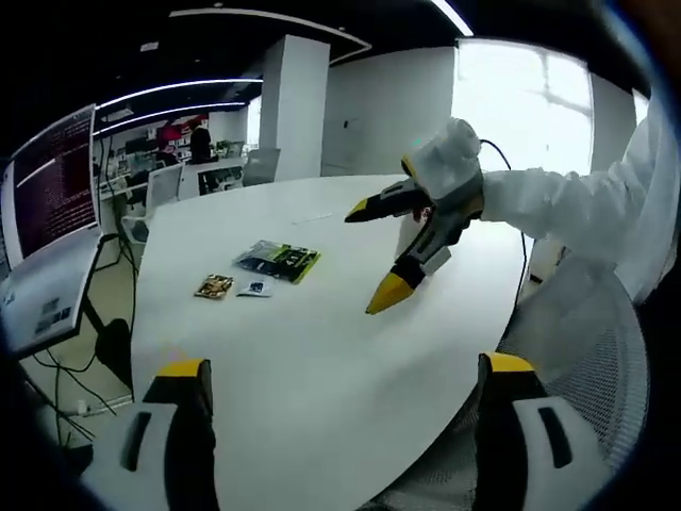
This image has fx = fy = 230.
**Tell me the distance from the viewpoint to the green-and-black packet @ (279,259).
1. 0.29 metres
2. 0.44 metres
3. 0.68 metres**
2

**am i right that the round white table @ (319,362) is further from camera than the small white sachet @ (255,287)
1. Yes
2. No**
2

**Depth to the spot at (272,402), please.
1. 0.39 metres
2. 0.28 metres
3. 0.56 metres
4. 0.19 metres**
4

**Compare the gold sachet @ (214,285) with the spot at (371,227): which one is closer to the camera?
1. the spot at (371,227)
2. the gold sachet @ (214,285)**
2

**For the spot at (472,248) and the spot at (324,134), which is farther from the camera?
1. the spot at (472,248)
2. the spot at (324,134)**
2

